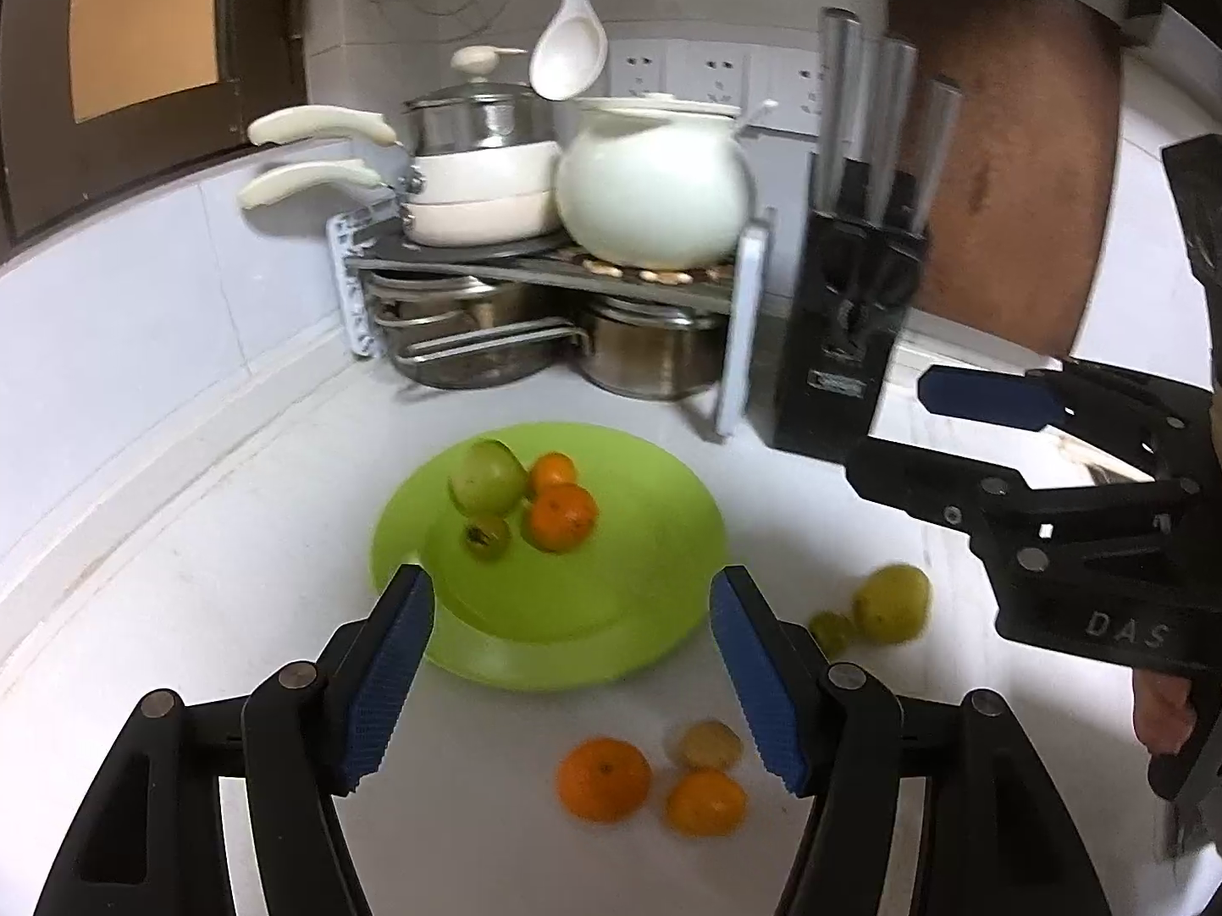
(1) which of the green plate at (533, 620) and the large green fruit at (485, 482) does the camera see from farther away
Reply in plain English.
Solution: In terms of distance to the camera, between the green plate at (533, 620) and the large green fruit at (485, 482) the larger belongs to the large green fruit.
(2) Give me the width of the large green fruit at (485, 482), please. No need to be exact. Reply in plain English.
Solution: In reality, the large green fruit at (485, 482) is 0.05 m wide.
